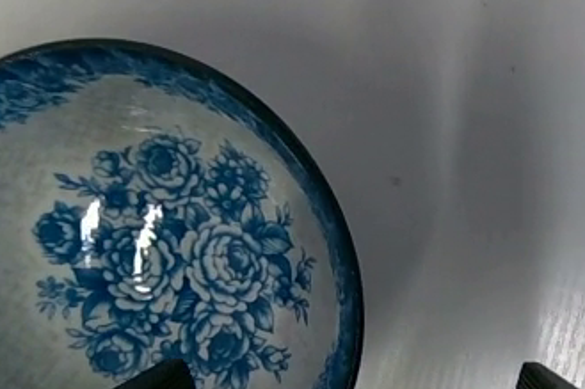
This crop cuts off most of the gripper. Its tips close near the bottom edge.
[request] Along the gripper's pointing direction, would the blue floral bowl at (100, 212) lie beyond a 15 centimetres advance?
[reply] no
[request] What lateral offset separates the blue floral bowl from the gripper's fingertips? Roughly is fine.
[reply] 7 centimetres left
